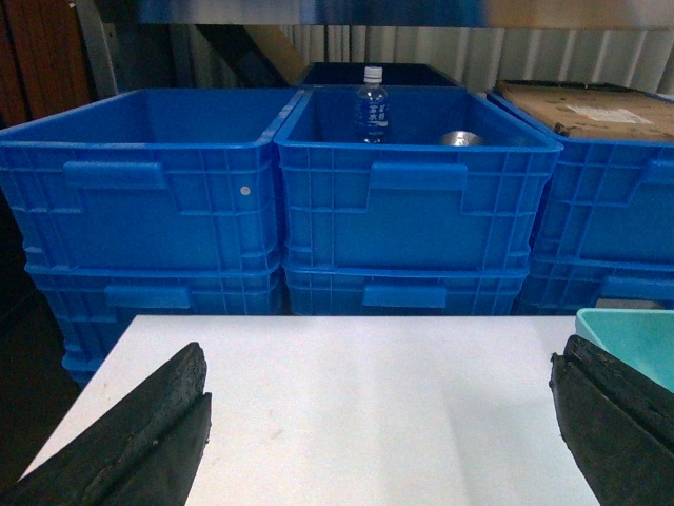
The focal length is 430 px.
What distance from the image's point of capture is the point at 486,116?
0.70 m

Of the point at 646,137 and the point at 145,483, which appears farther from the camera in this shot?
the point at 646,137

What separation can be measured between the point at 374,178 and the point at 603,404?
1.295ft

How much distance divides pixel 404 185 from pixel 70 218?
0.38 metres

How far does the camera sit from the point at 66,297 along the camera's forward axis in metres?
0.54

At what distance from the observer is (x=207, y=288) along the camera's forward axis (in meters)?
0.53

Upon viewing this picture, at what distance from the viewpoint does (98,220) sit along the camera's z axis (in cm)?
48.4

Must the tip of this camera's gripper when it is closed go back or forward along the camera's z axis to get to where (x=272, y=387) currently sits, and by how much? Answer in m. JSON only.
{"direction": "forward", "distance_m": 0.336}

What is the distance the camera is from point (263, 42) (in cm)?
121.8

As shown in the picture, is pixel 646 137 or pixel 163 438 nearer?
pixel 163 438

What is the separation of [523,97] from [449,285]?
427mm

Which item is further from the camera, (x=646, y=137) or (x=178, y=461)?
(x=646, y=137)

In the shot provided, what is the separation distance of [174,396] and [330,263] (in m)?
0.45

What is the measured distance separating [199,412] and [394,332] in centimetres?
42.6

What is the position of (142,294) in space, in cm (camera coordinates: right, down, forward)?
(-24.7, 4.0, 51.9)

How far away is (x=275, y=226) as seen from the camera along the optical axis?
0.52 metres

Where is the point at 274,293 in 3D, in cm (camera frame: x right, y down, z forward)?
(-9.1, 4.0, 54.7)

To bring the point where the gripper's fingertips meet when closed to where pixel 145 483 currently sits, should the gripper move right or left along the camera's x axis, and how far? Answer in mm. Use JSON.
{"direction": "left", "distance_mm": 46}

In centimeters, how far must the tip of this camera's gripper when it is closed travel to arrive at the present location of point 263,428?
33.0

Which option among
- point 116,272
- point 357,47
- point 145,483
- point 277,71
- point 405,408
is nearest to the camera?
point 145,483

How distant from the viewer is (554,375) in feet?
0.35

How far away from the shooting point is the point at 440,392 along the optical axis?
1.414 feet

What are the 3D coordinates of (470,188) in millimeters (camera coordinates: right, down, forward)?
(139, -83, 476)

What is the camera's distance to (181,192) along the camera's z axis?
462mm

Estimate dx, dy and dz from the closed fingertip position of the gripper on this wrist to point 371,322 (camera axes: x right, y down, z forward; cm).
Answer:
(2.3, 5.1, 42.5)

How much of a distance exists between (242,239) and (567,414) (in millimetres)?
437

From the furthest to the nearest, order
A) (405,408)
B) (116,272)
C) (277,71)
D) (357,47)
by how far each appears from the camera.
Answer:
(357,47) → (277,71) → (116,272) → (405,408)
